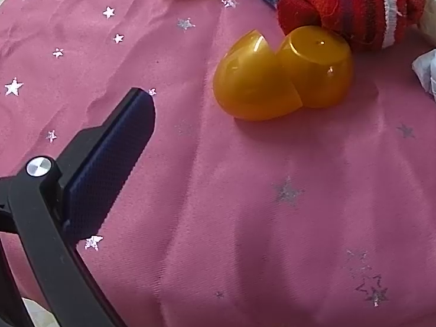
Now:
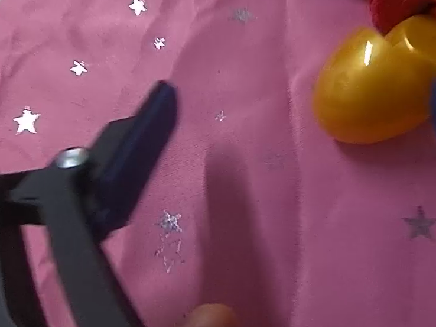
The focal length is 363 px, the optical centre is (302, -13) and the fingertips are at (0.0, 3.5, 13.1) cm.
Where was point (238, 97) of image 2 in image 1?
[168, 80]
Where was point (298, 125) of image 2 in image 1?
[207, 105]
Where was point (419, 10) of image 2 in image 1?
[311, 21]
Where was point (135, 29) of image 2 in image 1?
[104, 29]
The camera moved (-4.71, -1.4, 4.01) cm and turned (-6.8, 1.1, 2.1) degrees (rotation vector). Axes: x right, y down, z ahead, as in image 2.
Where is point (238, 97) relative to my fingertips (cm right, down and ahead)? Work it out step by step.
In image 1: (168, 80)
Lens distortion: too large to triangulate
Depth by eye ≈ 14.1 cm
Right of the camera ≈ -2.6 cm
Down from the camera ≈ 4.4 cm
From the fingertips = (right, down, depth) - fingertips = (-2.6, 4.4, 14.1) - (0.0, 3.5, 13.1) = (-2.6, 0.9, 1.0) cm
Between the fingers? maybe
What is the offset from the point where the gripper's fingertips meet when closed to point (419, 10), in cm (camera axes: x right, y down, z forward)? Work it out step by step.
In image 1: (311, 21)
Lens distortion: small
Without the rotation = (311, 21) rotated by (6.8, -1.1, -2.1) degrees = (304, -22)
Shift in x = 304 - 419 = -115 px
Pixels from centre = 304 - 302 = 2 px
Depth = (focal length * move right - pixels from centre * move ahead) / shift = (363 * (-4.71) - 2 * 4.01) / (-115) = (-1709.73 - 8.02) / (-115) = -1717.75 / (-115) = 14.9 cm
Right of the camera ≈ 5.0 cm
Down from the camera ≈ 1.0 cm
From the fingertips = (right, down, depth) - fingertips = (5.0, 1.0, 14.9) - (0.0, 3.5, 13.1) = (5.0, -2.5, 1.8) cm
Between the fingers? no
